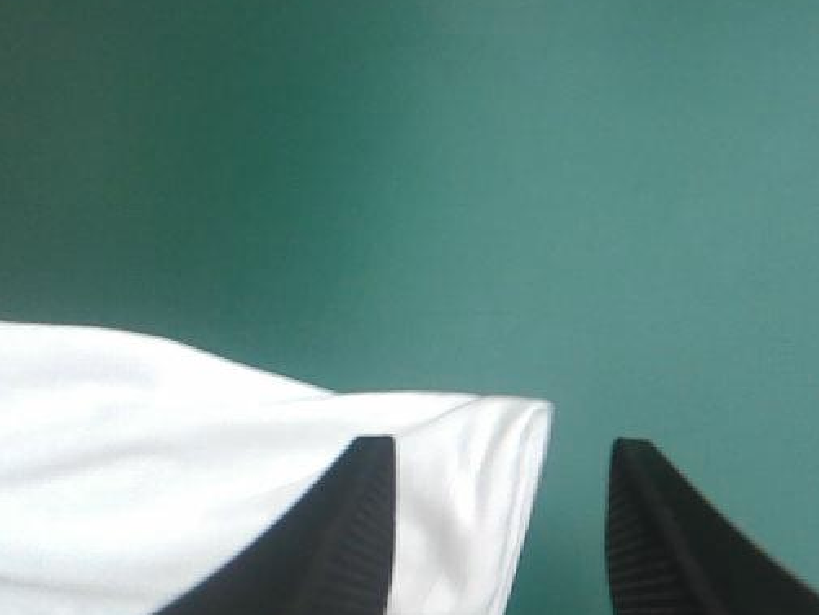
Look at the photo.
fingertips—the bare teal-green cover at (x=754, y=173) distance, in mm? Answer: 198
